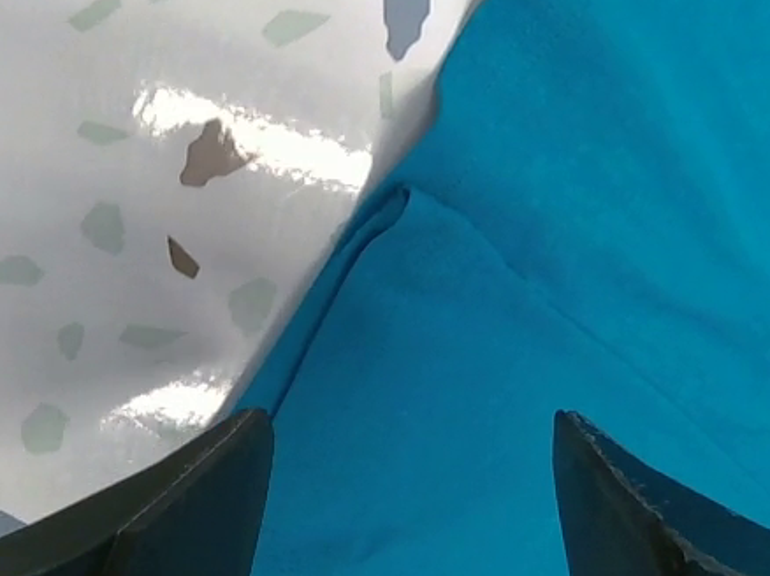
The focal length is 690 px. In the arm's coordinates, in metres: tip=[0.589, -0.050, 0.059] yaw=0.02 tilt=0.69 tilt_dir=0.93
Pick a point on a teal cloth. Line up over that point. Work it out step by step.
Teal cloth: at (700, 223)
Where the gripper would land: (345, 359)
Gap right in the image ≈ 0.125 m
Gap up in the image ≈ 0.028 m
Image right, in the arm's axes = (cos(yaw), sin(yaw)) = (cos(0.02), sin(0.02)) = (1.000, 0.020)
Image up, in the arm's axes = (-sin(yaw), cos(yaw)) = (-0.020, 1.000)
Move = gap right × image right + gap up × image up = 0.125 × (1.000, 0.020) + 0.028 × (-0.020, 1.000) = (0.124, 0.030) m
Goal = tip + move = (0.589, -0.050) + (0.124, 0.030) = (0.713, -0.020) m
Length of the move = √(0.124² + 0.030²) = 0.128 m
Lined up before moving (within 0.02 m)? 0.128 ≥ 0.02, so no
